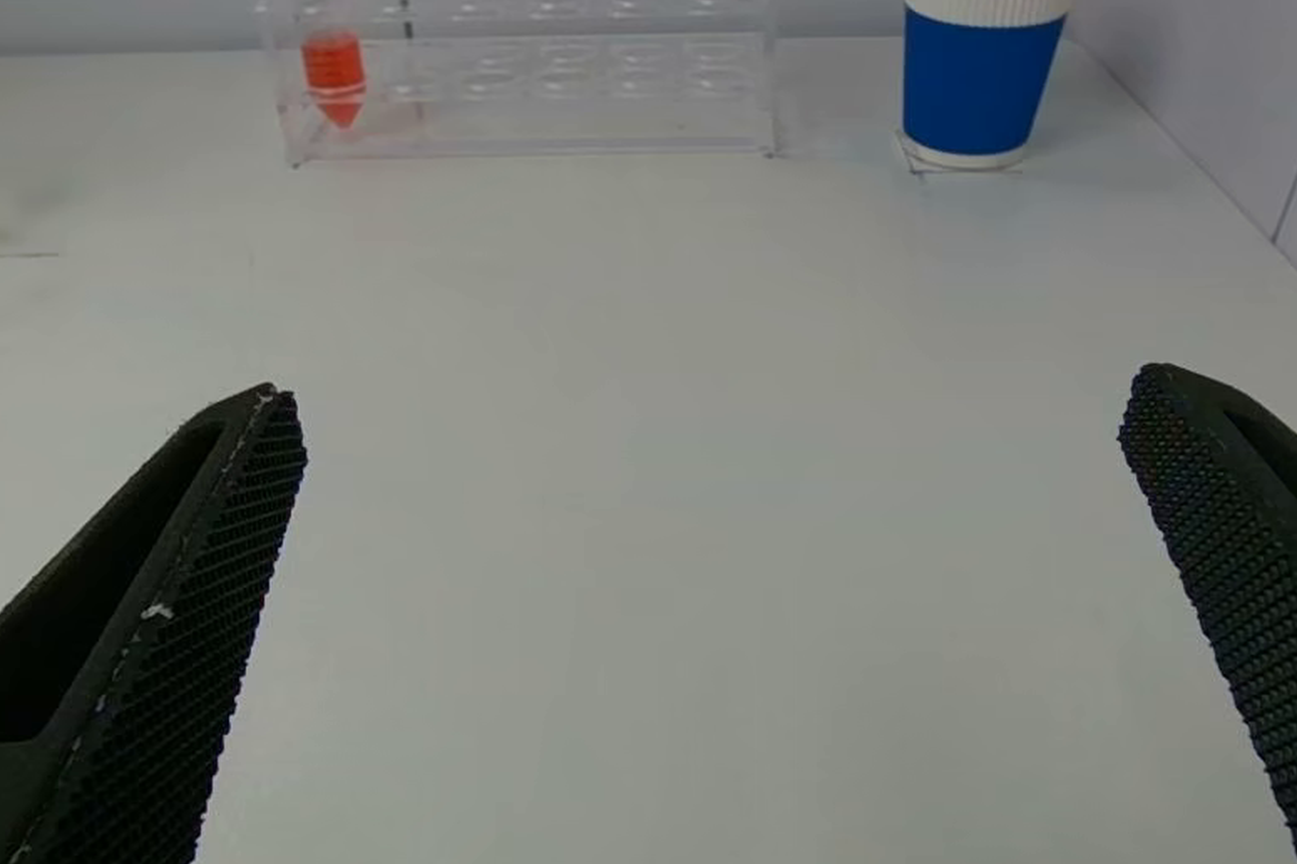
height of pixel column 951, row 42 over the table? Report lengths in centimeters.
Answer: 6.2 cm
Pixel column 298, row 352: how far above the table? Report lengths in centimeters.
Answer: 0.0 cm
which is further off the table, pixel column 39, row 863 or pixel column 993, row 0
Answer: Pixel column 39, row 863
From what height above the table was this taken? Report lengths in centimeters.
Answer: 21.8 cm
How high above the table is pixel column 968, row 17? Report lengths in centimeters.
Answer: 7.3 cm
